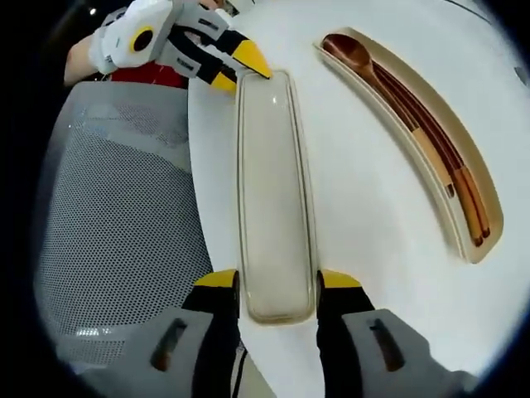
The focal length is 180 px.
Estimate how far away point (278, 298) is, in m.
0.11
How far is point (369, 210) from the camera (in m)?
0.11
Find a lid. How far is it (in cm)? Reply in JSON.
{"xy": [273, 191], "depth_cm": 13.1}
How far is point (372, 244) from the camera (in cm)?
10.7
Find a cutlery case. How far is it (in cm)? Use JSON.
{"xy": [414, 141], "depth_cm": 8.6}
